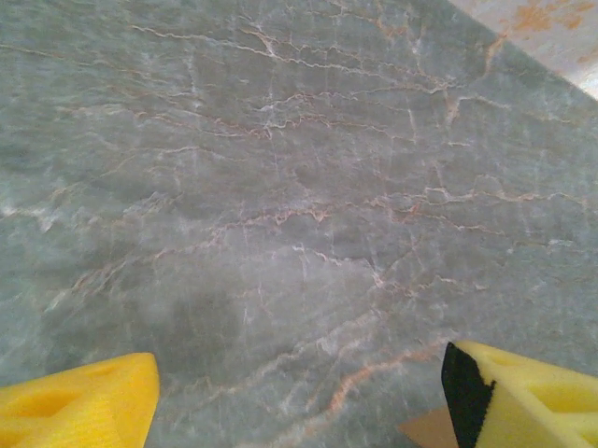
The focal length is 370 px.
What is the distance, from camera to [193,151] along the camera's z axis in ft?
0.576

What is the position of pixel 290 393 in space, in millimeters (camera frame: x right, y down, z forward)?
(-2, 85, 184)

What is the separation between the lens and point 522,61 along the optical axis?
0.299 m

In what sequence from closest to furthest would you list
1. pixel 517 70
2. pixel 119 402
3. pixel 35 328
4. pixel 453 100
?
pixel 119 402 → pixel 35 328 → pixel 453 100 → pixel 517 70

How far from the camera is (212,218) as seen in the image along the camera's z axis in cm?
17.6

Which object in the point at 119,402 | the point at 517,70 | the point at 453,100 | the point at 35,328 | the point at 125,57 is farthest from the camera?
the point at 517,70

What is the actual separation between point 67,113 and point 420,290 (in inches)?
8.20

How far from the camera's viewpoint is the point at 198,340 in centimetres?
16.8

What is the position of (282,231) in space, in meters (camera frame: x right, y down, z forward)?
(-0.006, 0.003, 0.191)

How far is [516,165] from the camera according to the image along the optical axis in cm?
28.1

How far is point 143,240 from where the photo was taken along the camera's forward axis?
0.531 ft

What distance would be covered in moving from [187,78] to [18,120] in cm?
7.3

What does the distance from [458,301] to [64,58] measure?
25.4 centimetres

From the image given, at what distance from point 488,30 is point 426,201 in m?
0.159

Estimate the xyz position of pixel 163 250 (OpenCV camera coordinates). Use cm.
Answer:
(-5.9, 1.2, 16.5)

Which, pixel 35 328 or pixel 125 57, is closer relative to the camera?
pixel 35 328

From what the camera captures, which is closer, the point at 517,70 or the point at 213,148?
the point at 213,148

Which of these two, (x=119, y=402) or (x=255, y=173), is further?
(x=255, y=173)

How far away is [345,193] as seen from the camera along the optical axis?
210 millimetres

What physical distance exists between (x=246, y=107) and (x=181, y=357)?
125 mm

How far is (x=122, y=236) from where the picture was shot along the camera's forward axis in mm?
158

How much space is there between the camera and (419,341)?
0.223 m

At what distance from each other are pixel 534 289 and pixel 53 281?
308 millimetres
